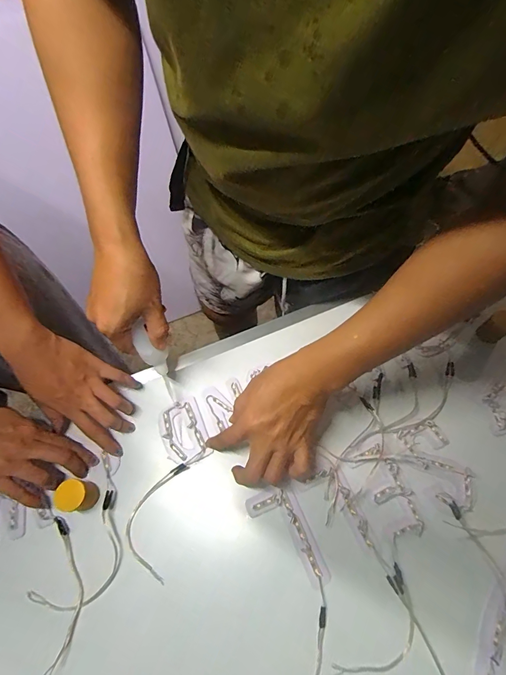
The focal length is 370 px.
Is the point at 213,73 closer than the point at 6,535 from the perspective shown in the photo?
Yes

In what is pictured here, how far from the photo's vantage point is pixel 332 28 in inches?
7.97

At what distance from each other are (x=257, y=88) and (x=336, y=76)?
0.187 ft

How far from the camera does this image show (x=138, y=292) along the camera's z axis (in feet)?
1.255

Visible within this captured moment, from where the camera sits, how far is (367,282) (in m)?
0.502

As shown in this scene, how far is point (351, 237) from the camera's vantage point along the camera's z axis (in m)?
0.436

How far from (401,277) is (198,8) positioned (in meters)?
0.263

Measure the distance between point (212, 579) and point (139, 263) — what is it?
0.365 m

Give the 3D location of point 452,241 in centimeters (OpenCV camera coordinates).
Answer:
(17.6, -8.5, 32.3)

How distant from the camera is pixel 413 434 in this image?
0.463 m

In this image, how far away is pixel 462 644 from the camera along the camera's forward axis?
0.377 m

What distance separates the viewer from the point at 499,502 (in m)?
0.426

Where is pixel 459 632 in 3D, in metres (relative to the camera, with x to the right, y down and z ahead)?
(0.215, 0.308, 0.381)

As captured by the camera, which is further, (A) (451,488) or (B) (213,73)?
(A) (451,488)

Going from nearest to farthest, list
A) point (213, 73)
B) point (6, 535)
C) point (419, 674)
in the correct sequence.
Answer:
point (213, 73)
point (419, 674)
point (6, 535)

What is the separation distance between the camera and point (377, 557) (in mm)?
408

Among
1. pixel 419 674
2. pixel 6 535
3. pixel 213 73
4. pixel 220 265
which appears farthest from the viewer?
pixel 220 265

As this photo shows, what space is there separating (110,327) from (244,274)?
0.746ft

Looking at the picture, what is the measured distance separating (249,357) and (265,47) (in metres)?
0.358

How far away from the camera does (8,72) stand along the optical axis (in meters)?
0.870

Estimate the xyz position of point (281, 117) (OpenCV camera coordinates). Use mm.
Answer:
(20, -153, 255)

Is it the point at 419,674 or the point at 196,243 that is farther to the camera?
the point at 196,243

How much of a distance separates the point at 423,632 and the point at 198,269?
58.4 centimetres
